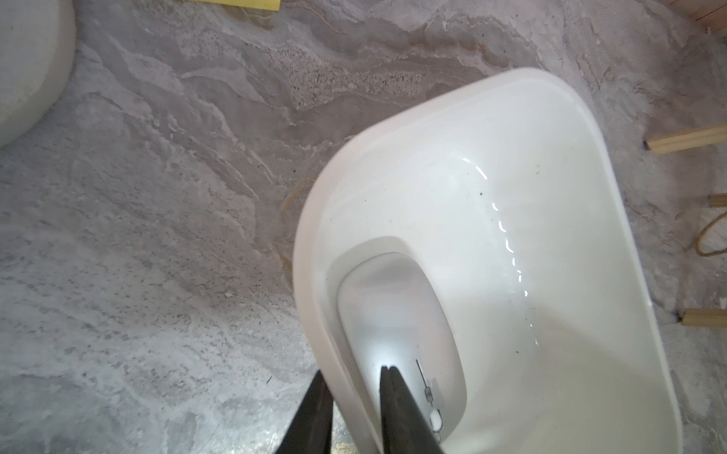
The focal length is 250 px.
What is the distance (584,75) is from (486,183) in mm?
155

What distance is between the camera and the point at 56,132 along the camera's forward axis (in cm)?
10.7

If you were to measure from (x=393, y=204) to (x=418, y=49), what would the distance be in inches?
3.87

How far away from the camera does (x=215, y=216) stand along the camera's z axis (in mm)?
126

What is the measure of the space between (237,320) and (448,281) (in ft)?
0.416

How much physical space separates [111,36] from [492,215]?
224mm

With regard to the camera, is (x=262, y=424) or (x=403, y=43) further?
(x=403, y=43)

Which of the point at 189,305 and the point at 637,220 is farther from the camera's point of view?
the point at 637,220

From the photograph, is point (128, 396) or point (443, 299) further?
point (443, 299)

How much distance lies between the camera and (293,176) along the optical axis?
0.455 ft

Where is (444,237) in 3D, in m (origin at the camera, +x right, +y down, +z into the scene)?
(0.057, 0.003, 0.166)

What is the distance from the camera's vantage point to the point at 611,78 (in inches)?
9.33

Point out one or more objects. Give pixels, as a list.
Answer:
- mouse (393, 310)
- storage box (512, 117)

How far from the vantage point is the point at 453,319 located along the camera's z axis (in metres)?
0.168

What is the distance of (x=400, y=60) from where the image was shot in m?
0.162

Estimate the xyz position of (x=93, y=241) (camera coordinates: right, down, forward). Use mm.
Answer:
(-115, 4, 111)

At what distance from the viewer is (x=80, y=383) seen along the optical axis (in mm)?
108

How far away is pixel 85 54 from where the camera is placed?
0.110 metres
